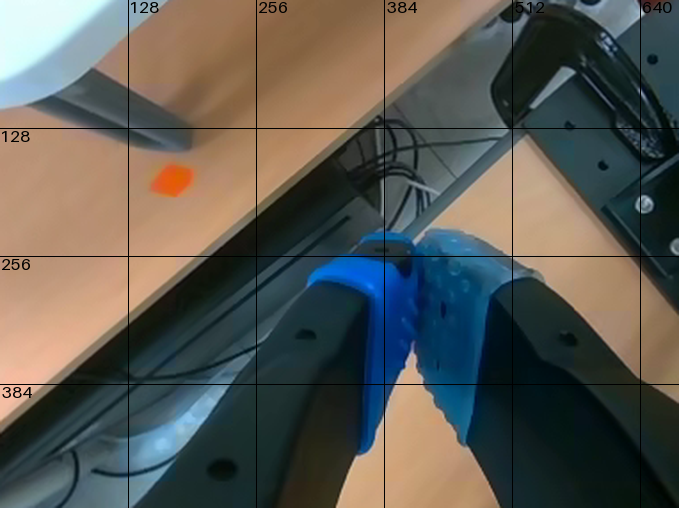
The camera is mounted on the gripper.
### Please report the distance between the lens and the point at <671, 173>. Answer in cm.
Somewhere near 38.1 cm.

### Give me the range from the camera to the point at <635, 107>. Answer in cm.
The camera is 37.8 cm from the point at <635, 107>.

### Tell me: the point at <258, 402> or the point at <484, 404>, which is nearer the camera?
The point at <258, 402>, I think.

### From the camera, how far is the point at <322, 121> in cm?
43.8 cm, roughly.

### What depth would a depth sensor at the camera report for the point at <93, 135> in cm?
The point at <93, 135> sits about 45.6 cm away.

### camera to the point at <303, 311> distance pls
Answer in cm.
Estimated at 10.0 cm.

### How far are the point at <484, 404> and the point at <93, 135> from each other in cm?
Somewhere around 40.6 cm.

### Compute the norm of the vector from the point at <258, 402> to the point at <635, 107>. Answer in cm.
Approximately 35.7 cm.

